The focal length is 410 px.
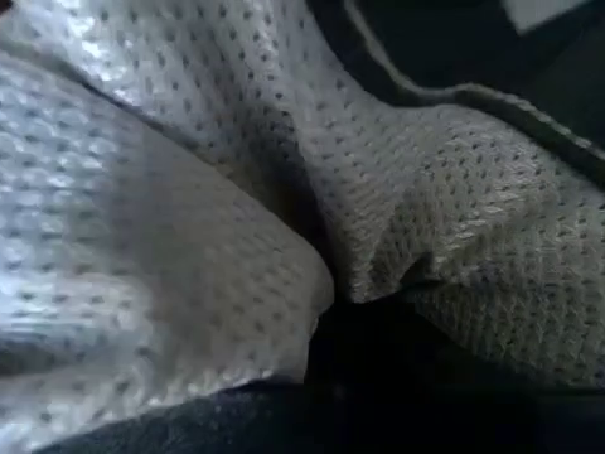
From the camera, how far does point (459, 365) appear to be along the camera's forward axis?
62 millimetres

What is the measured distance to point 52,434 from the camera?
0.04m

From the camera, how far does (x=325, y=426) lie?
0.115ft

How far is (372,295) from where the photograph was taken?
0.09m

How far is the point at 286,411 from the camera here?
3.4 cm

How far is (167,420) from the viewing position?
36 mm

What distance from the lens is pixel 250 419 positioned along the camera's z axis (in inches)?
1.37

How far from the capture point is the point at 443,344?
2.73 inches
